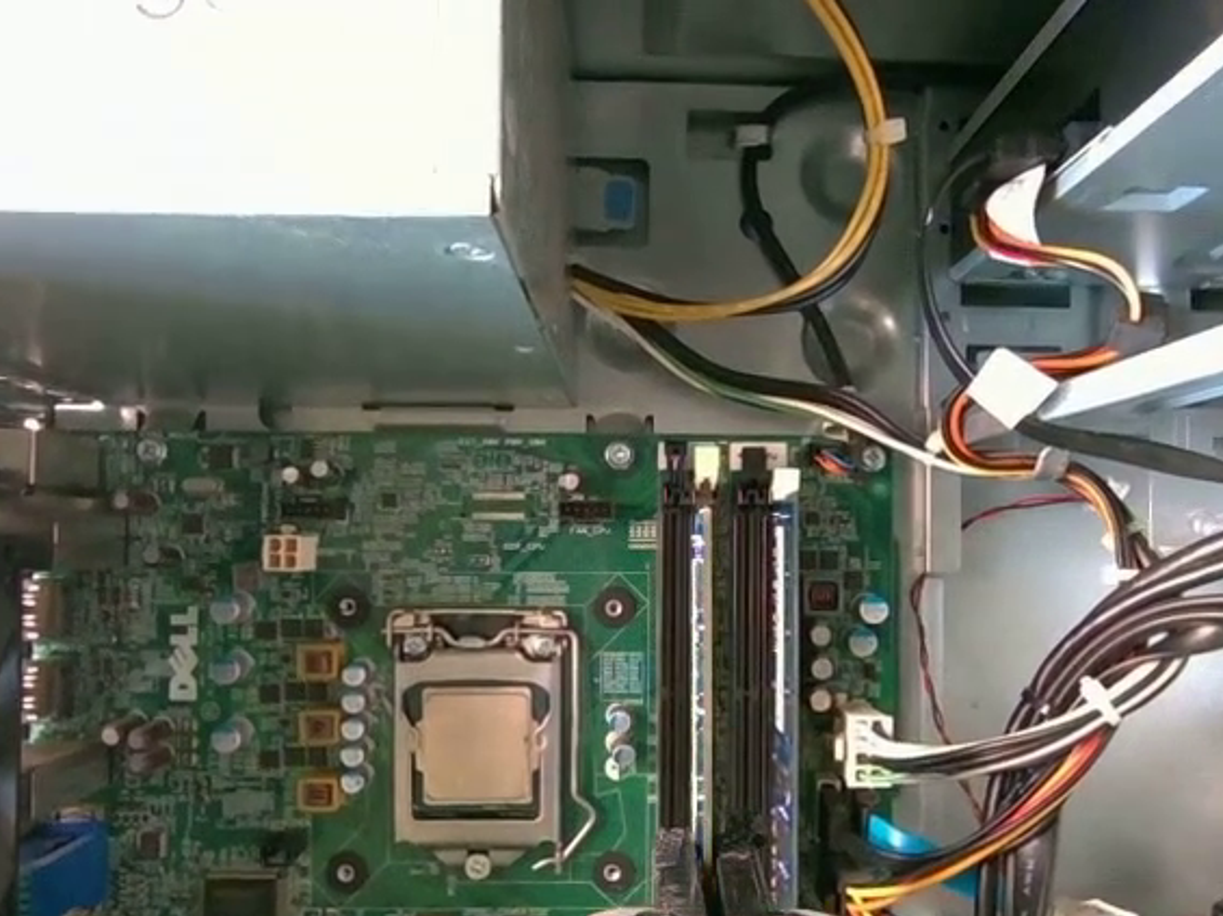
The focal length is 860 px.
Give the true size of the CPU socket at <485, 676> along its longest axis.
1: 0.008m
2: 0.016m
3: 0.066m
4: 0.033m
3: 0.066m
